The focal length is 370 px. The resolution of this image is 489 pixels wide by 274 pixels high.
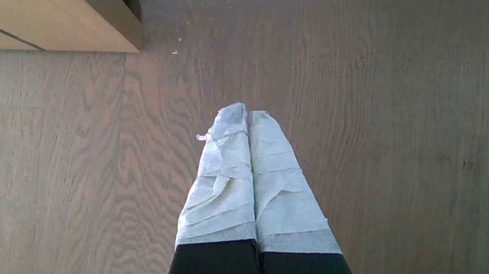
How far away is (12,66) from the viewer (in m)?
0.57

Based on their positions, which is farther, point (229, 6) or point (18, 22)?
point (229, 6)

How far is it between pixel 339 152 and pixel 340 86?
105 mm

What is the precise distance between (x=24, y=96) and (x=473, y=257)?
761 millimetres

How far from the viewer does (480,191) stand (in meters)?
0.61

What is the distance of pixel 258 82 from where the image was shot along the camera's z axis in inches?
23.38

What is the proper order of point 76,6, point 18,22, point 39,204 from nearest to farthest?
point 76,6 < point 18,22 < point 39,204

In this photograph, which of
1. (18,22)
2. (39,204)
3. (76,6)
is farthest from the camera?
(39,204)

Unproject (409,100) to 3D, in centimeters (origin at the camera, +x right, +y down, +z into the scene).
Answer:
(25.8, -5.7, 60.5)

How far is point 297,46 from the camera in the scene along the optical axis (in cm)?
59.7

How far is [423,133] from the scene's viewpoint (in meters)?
0.61

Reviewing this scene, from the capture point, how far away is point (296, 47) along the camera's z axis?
59.7 cm

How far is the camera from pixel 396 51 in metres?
0.60

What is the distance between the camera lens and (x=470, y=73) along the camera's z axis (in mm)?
610

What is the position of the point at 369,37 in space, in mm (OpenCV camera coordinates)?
(196, -158, 602)

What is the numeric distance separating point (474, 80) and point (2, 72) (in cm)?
75.8

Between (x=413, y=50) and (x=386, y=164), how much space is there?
18.6 centimetres

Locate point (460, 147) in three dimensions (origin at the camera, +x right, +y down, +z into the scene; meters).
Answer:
(0.336, 0.016, 0.609)

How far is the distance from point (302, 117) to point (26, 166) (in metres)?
0.46

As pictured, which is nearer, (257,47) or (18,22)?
(18,22)

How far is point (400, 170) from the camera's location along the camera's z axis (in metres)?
0.60

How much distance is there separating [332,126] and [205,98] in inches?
8.11

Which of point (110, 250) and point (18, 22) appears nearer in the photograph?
point (18, 22)
